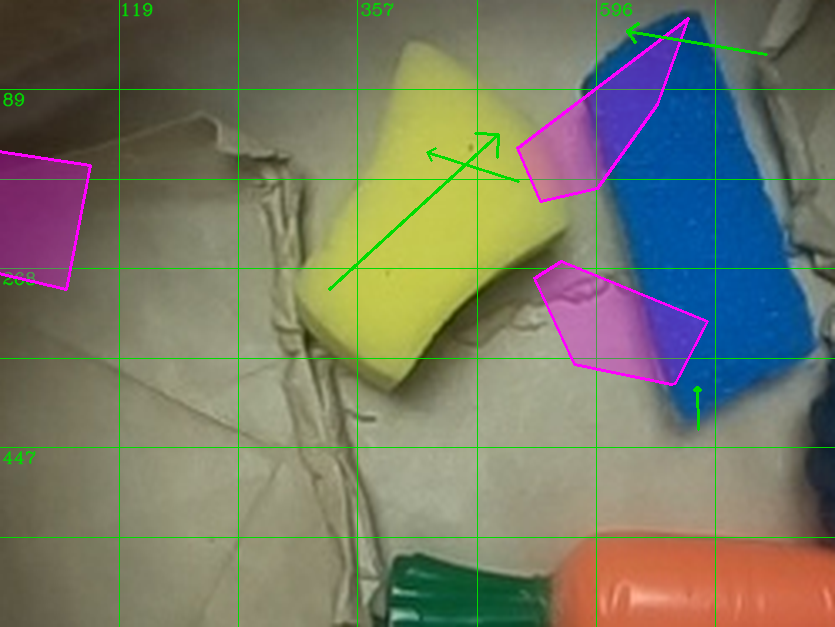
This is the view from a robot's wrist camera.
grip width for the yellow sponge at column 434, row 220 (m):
0.031
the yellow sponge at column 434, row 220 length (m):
0.056
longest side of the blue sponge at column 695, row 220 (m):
0.069
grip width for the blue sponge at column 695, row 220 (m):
0.027
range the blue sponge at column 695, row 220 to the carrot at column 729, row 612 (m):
0.072
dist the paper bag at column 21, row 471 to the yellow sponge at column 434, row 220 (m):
0.101
